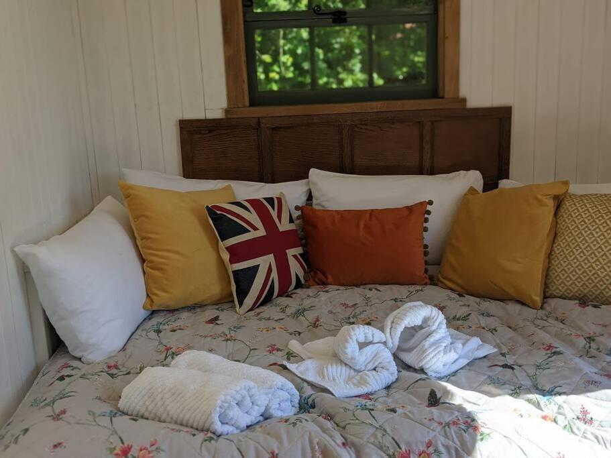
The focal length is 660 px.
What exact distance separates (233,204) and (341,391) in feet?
3.24

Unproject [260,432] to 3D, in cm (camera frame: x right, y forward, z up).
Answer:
(-10, 148, -46)

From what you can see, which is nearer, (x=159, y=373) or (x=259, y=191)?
(x=159, y=373)

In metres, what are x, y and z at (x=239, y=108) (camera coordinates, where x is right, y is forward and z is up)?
(-0.30, 3.00, 0.55)

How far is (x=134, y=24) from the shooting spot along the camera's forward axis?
9.60 feet

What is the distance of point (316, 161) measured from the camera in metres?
3.01

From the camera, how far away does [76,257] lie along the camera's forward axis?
1979 millimetres

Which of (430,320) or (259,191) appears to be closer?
(430,320)

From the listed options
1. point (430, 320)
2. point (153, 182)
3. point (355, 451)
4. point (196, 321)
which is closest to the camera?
point (355, 451)

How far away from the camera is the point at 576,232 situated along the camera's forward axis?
2.33 m

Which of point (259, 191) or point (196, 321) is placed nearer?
point (196, 321)

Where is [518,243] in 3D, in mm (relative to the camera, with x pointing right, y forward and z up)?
(757, 2338, -50)

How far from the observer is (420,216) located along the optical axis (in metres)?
2.58

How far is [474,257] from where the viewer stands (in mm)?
2414

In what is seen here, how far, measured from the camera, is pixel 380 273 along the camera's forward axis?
8.32ft

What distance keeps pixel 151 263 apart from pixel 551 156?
187 centimetres

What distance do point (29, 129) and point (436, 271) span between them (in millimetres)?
1621

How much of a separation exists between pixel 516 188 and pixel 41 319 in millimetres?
1711

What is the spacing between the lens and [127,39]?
2934mm

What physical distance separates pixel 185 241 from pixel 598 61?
78.3 inches

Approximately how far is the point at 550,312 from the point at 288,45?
168 centimetres

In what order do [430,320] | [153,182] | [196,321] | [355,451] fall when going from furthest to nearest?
1. [153,182]
2. [196,321]
3. [430,320]
4. [355,451]

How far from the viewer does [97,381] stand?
180cm
